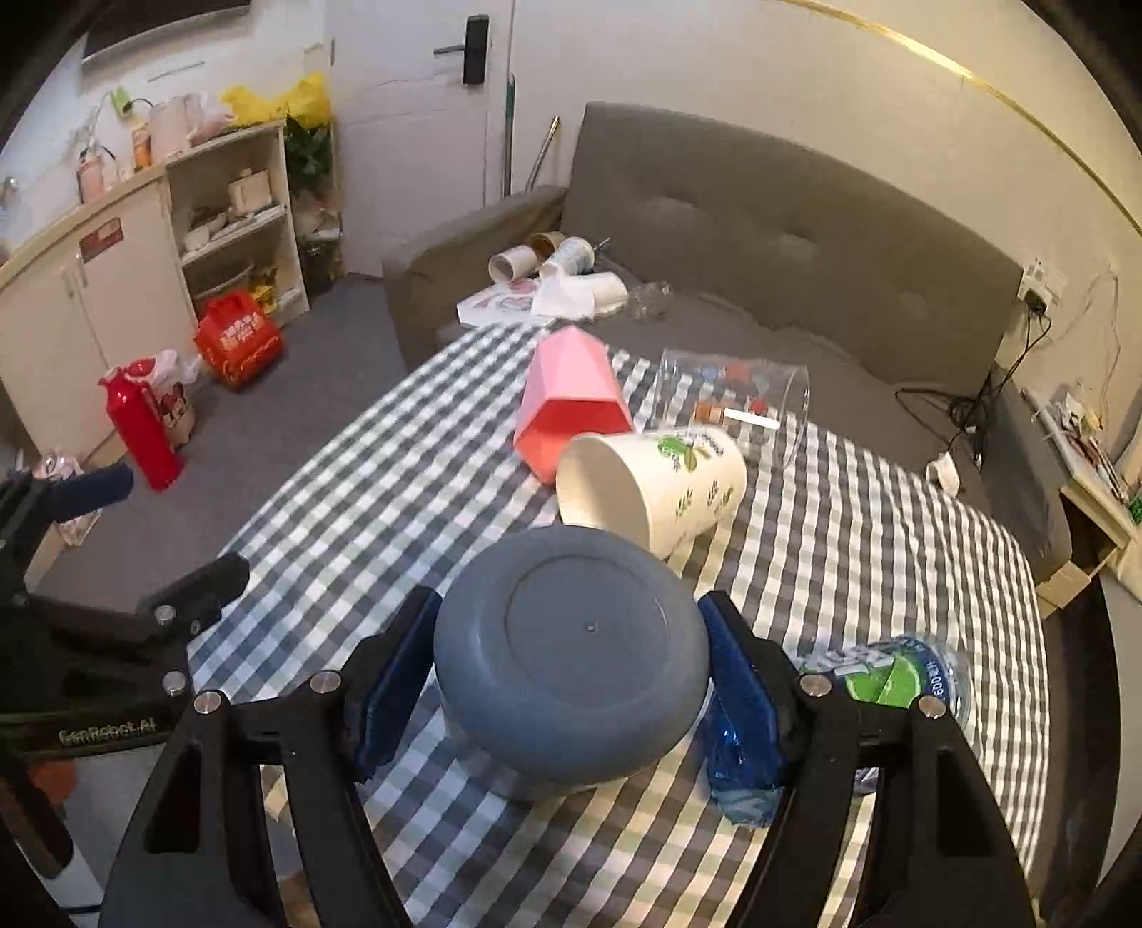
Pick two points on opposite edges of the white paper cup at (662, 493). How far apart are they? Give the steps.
True span ≈ 9.8 cm
Endpoints: (558, 500), (744, 488)
Span in pixels = sqrt((744 - 558)^2 + (500 - 488)^2) = 186 px
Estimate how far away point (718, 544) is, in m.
0.24
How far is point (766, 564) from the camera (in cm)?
23.3
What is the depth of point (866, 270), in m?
0.74
